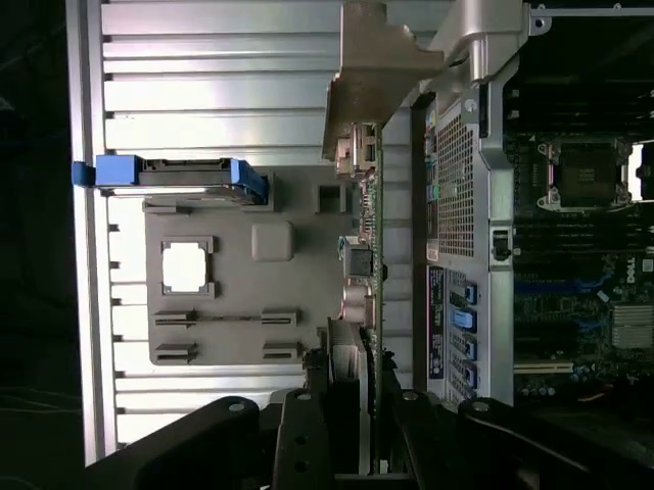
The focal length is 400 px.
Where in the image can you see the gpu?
(374,203)

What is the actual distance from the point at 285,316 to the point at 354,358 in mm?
280

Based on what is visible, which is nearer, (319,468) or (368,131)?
(319,468)

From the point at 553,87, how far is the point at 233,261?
374 mm

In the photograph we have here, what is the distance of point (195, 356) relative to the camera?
0.423 m

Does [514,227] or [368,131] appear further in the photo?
[514,227]

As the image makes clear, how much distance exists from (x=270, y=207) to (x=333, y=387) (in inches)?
10.91

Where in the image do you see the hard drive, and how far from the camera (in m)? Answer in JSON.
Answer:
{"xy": [189, 173], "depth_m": 0.273}

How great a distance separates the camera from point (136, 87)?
0.424 meters

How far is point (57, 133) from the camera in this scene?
125.4 cm

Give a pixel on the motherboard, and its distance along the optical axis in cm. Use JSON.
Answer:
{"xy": [582, 255], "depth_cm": 41.2}

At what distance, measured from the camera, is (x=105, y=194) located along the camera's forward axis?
0.287m

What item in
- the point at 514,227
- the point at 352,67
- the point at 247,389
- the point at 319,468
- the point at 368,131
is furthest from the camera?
the point at 247,389

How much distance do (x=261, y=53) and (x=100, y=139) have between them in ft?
0.634

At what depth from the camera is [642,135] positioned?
405 mm

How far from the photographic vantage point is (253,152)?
426 mm

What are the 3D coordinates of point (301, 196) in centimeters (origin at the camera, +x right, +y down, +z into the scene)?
(-2.5, -5.6, 42.3)

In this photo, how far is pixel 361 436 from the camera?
0.118 m

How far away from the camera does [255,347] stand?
0.426 meters

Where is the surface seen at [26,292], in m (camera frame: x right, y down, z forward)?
(-0.976, 0.138, 1.294)
